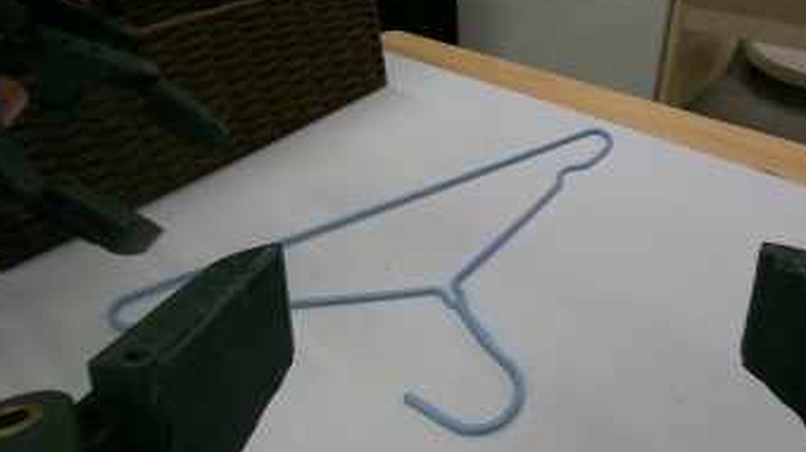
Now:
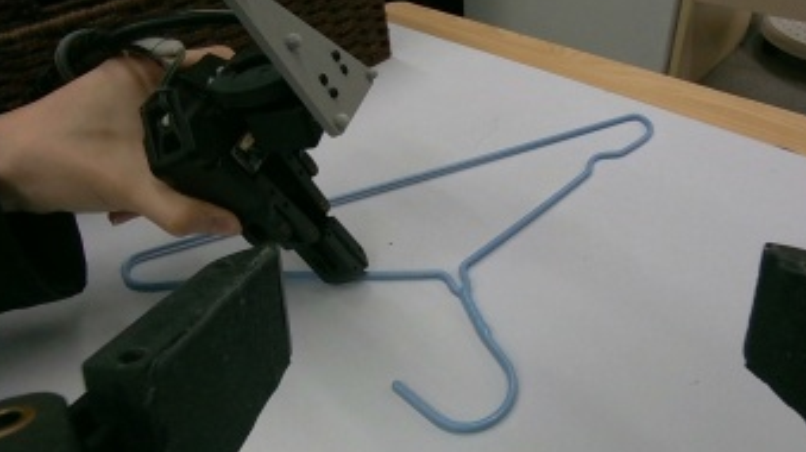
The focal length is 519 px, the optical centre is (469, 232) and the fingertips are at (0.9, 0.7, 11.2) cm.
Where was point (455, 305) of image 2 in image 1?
[452, 317]
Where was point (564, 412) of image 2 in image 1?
[568, 415]
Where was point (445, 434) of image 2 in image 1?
[456, 436]
